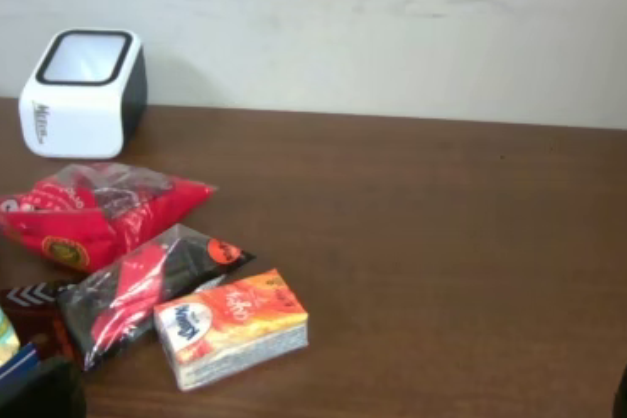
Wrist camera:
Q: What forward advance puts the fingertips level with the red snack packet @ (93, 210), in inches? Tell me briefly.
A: Around 9.5 in forward.
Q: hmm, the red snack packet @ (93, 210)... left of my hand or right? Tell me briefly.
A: Pretty sure it's left.
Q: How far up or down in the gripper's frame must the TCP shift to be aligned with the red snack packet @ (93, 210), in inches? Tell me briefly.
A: Go 3.5 in down.
